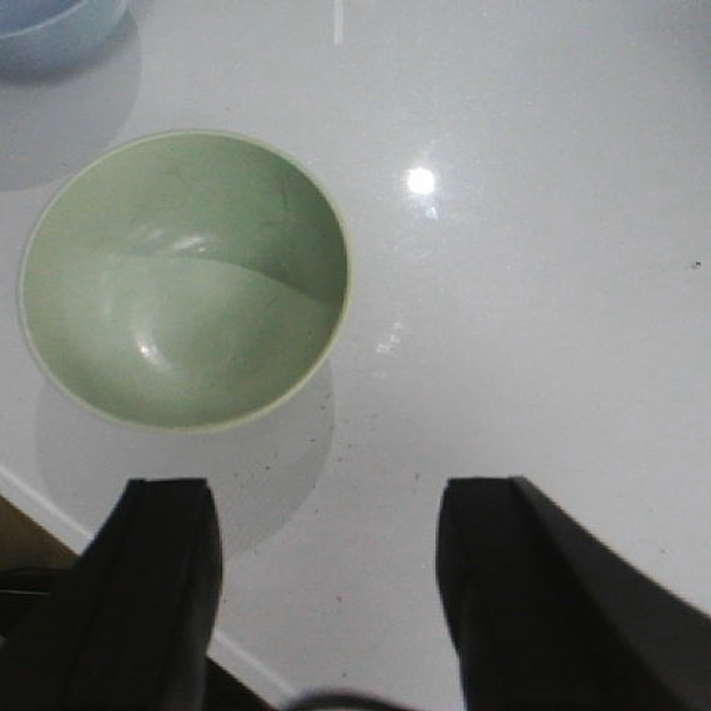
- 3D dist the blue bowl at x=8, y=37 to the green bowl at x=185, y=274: 13.3 centimetres
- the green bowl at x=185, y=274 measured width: 12.8 centimetres
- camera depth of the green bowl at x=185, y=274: 34.2 centimetres
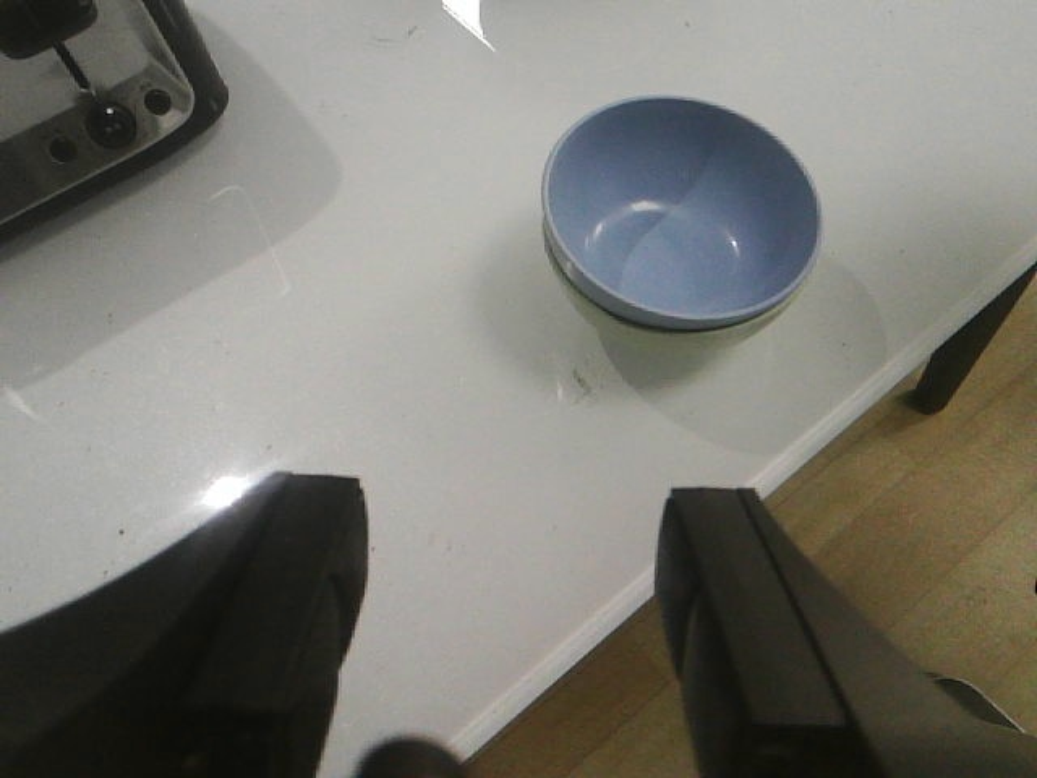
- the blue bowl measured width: 12.8 centimetres
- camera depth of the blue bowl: 43.2 centimetres
